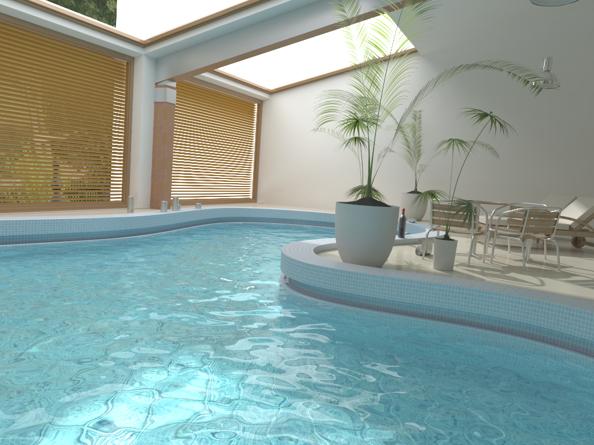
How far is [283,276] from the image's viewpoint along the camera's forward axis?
582 centimetres

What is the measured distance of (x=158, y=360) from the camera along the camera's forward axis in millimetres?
3072

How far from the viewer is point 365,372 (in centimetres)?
310

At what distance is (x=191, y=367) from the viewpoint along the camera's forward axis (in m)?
2.99

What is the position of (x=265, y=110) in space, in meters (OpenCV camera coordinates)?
(-0.92, -3.28, 15.05)

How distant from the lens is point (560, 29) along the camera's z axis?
11.8 metres

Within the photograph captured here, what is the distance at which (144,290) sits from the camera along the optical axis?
4.77 meters

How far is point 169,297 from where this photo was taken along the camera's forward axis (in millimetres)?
4558

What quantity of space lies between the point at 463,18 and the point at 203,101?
6296 mm

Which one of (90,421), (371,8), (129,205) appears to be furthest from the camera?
(129,205)

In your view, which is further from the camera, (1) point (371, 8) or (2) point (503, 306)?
(1) point (371, 8)

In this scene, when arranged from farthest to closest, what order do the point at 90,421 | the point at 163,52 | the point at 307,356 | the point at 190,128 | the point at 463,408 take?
the point at 190,128 → the point at 163,52 → the point at 307,356 → the point at 463,408 → the point at 90,421

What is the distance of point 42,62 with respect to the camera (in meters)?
8.65

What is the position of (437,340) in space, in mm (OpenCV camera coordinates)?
(1040, 881, 3819)

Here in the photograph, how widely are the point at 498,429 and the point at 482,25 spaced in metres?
11.0

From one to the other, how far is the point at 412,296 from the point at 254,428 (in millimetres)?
2393

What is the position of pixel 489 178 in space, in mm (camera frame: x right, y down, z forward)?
(4709, -1073, 12598)

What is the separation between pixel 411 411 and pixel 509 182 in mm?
10964

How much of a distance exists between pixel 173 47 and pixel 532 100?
27.0ft

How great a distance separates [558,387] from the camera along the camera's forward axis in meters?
3.07

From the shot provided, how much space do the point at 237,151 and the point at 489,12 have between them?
7.25m

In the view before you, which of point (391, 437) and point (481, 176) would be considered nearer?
point (391, 437)

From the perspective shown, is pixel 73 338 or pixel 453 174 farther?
pixel 453 174
